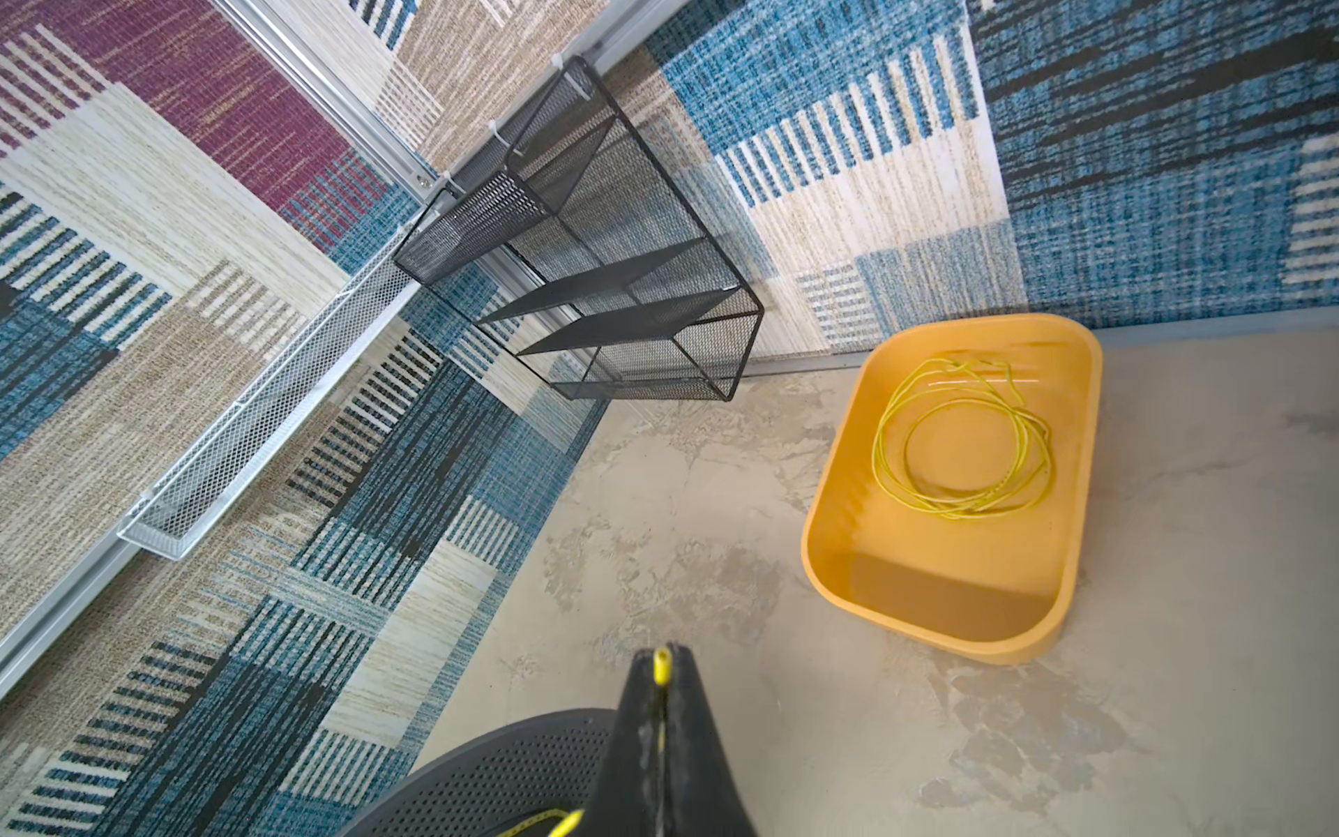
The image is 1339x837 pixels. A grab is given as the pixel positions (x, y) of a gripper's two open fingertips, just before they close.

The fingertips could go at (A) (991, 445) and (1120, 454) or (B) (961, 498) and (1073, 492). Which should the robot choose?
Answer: A

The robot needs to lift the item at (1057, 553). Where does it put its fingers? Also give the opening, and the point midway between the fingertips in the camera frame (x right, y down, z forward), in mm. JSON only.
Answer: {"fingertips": [[993, 448], [1117, 465]], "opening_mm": 67, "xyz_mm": [267, 27, 324]}

